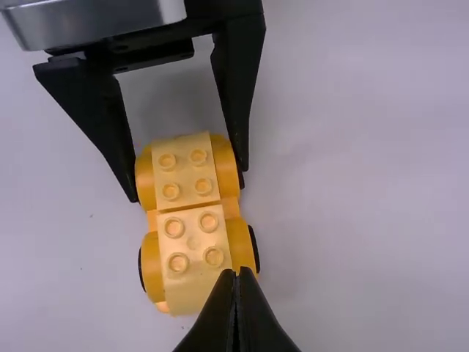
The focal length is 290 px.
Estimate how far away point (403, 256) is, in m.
0.169
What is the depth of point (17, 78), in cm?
21.2
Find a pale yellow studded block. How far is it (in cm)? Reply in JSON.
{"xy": [193, 237], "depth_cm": 13.4}
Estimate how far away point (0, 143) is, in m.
0.195
